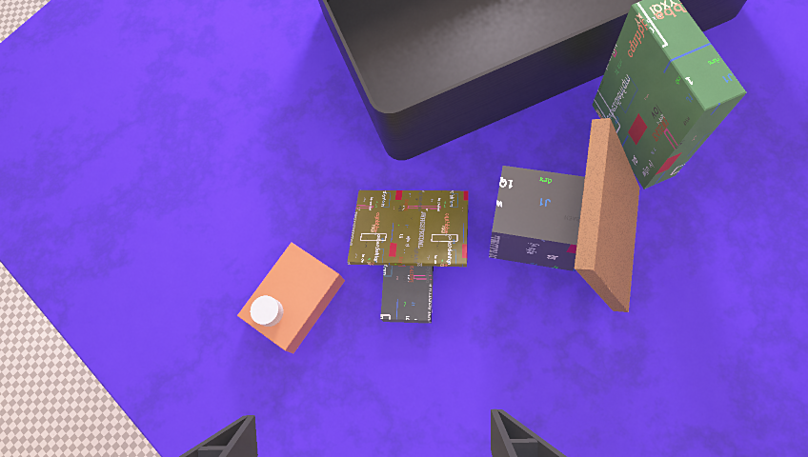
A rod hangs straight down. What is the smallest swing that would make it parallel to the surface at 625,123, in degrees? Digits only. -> 0
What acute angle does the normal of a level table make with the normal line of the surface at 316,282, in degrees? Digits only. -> 0
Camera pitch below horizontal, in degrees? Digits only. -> 71
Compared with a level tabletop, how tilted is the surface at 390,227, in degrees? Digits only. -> 18
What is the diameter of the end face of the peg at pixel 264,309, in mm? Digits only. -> 23
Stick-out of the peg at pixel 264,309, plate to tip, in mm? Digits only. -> 13
